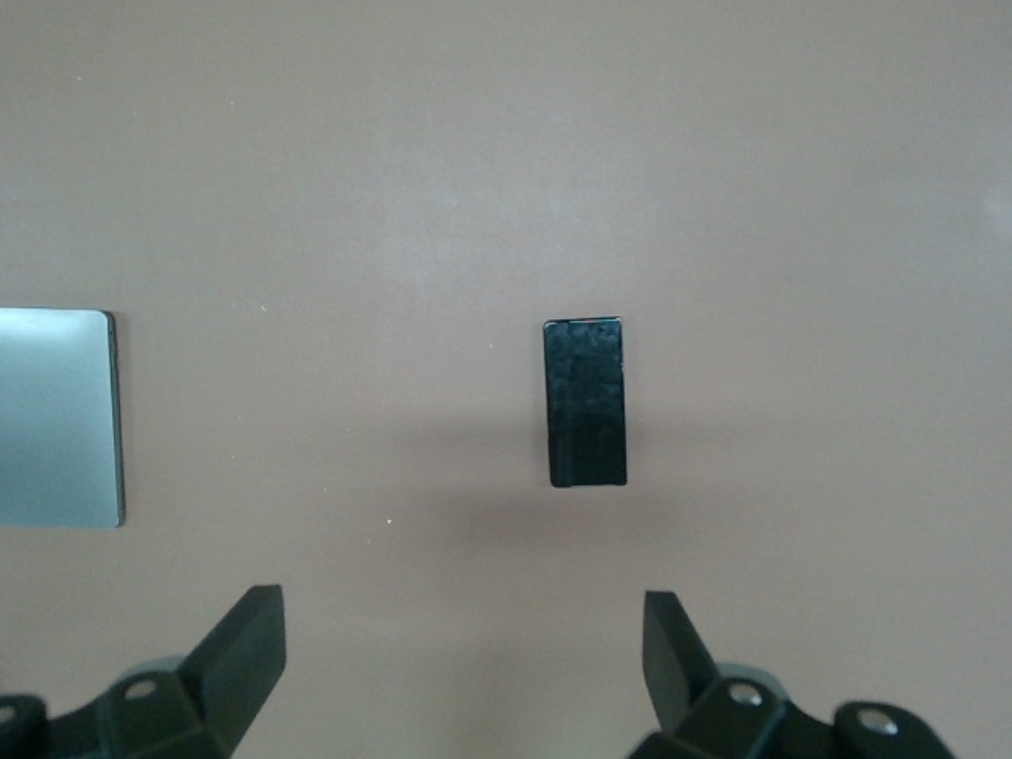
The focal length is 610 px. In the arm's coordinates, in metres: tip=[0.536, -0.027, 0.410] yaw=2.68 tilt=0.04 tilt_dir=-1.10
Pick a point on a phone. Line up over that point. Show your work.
Phone: pixel (585, 386)
Going straight down, the gripper lands at: (507, 404)
Offset right in the picture ≈ 0.072 m
Offset up in the picture ≈ 0.017 m
Picture right, in the arm's axes = (cos(yaw), sin(yaw)) = (cos(2.68), sin(2.68)) = (-0.895, 0.445)
Picture up, in the arm's axes = (-sin(yaw), cos(yaw)) = (-0.445, -0.895)
Move = offset right × picture right + offset up × picture up = 0.072 × (-0.895, 0.445) + 0.017 × (-0.445, -0.895) = (-0.072, 0.017) m
New position = tip + move = (0.536, -0.027) + (-0.072, 0.017) = (0.464, -0.010) m
Length of the move = √((-0.072)² + 0.017²) = 0.074 m
Lined up before moving (within 0.02 m)? 0.074 ≥ 0.02, so no
